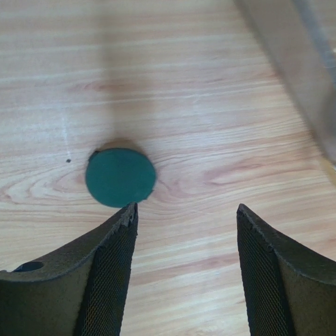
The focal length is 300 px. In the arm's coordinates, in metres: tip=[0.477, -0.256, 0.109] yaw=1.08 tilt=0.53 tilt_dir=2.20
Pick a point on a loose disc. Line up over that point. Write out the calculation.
Loose disc: pixel (119, 177)
Where the gripper would land: (157, 149)
Error right in the picture: about -0.030 m
Error up in the picture: about -0.020 m
Picture right, in the arm's axes = (cos(yaw), sin(yaw)) = (cos(1.08), sin(1.08)) = (0.471, 0.882)
Picture up, in the arm's axes = (-sin(yaw), cos(yaw)) = (-0.882, 0.471)
Move = error right * picture right + error up * picture up = -0.030 * (0.471, 0.882) + (-0.020) * (-0.882, 0.471) = (0.004, -0.036) m
Goal = tip + move = (0.477, -0.256) + (0.004, -0.036) = (0.481, -0.292) m
Distance to move = sqrt(0.004^2 + (-0.036)^2) = 0.036 m
Lined up to begin with (within 0.02 m)? 0.036 >= 0.02, so no
